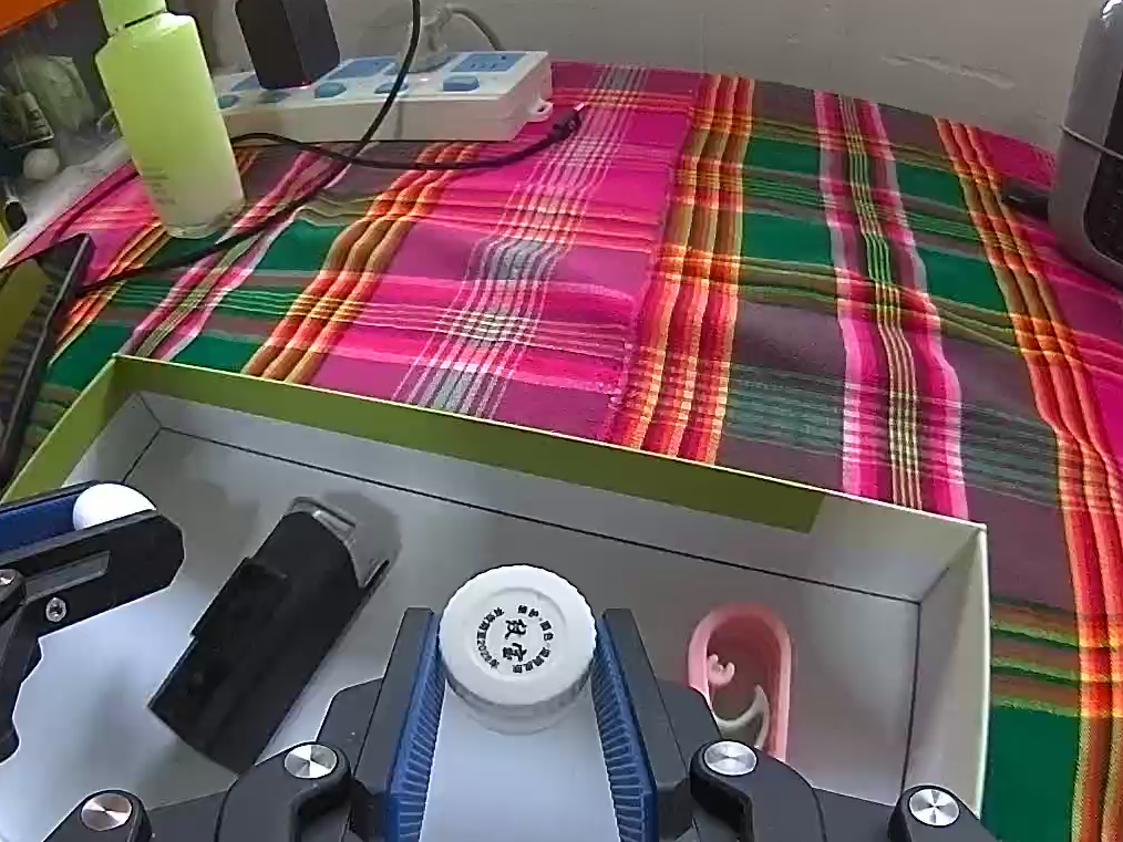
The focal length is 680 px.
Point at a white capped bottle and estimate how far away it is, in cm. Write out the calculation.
Pixel: (515, 642)
Endpoints: (440, 626), (594, 653)
Size in the image = sqrt((594 - 440)**2 + (653 - 626)**2) = 156 px
Actual size ~ 2.7 cm
Distance = focal length * actual size / size in the image = 680 * 2.7 / 156 = 11.8 cm
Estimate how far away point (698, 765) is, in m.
0.076
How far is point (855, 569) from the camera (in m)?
0.143
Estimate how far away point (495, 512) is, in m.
0.176
